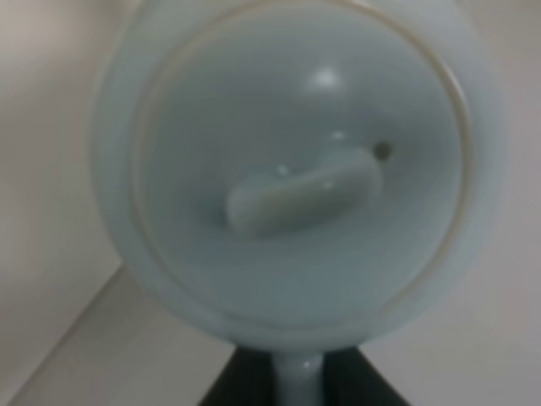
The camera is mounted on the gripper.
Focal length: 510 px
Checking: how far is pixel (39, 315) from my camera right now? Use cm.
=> About 21 centimeters.
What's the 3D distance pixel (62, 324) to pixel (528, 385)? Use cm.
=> About 21 centimeters.
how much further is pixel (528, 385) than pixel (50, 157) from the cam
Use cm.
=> About 5 centimeters.
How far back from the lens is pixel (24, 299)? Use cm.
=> About 20 centimeters.
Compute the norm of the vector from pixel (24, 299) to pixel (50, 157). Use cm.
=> About 6 centimeters.
